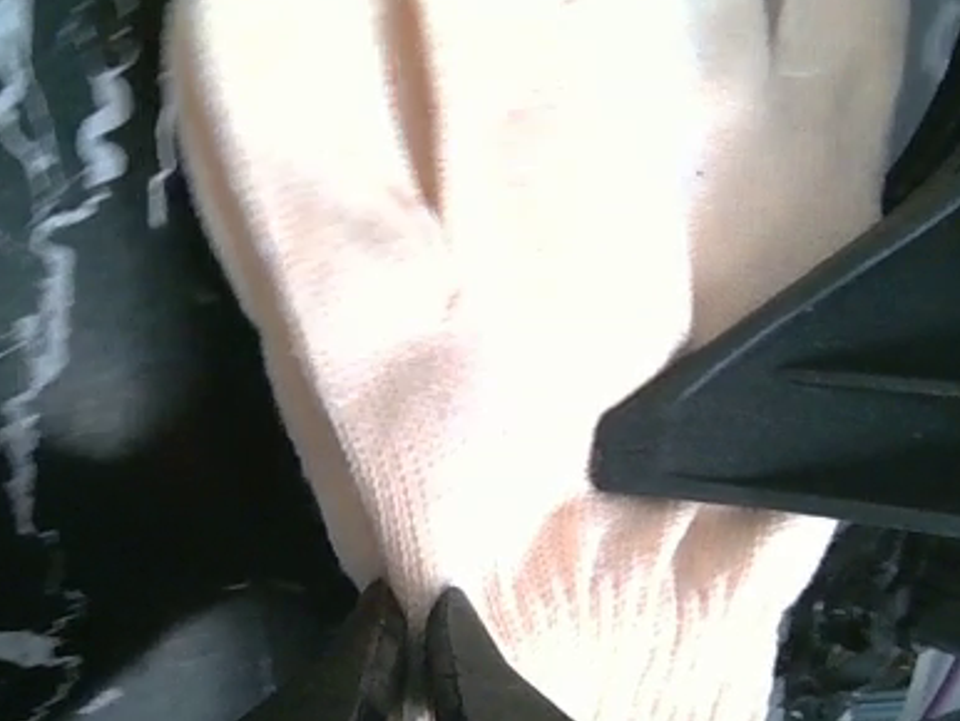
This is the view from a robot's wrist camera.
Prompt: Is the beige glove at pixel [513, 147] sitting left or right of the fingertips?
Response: right

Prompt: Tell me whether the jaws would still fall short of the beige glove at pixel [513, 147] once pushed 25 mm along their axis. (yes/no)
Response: yes

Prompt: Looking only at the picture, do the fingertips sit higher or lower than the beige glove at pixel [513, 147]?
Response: lower

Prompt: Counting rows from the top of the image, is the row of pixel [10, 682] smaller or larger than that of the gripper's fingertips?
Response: larger

